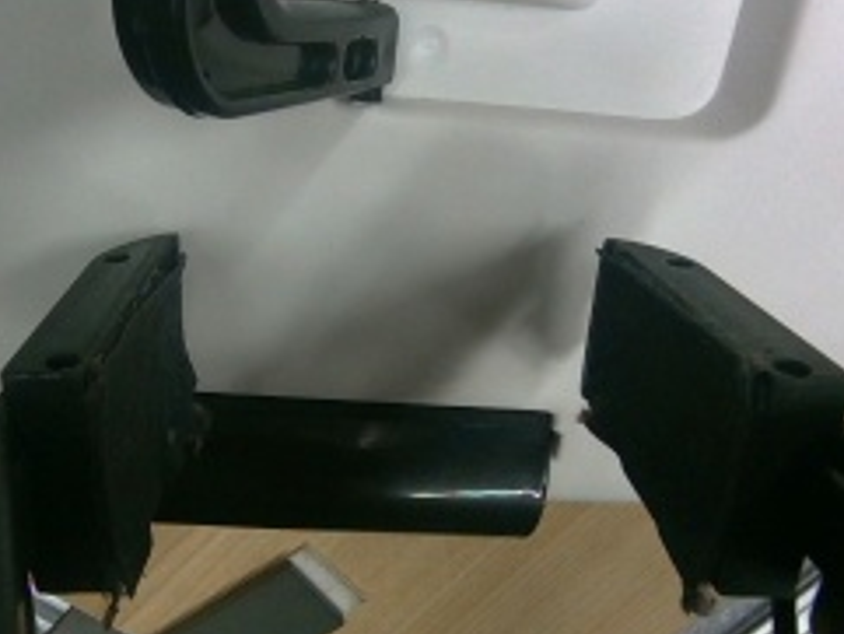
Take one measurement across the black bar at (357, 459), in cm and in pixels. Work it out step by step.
Physical size ≈ 2.1 cm
Edges: (354, 530), (361, 404)
Size in the image = √((361 − 354)² + (530 − 404)²) = 126 px
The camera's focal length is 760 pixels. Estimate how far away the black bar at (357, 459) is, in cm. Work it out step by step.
Depth = focal length × physical size / size in the image = 760 × 2.1 / 126 = 12.7 cm
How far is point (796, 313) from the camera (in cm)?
11.5
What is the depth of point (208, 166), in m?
0.10
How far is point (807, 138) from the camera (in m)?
0.10
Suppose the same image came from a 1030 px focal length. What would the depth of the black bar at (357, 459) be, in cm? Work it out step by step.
Depth = focal length × physical size / size in the image = 1030 × 2.1 / 126 = 17.2 cm
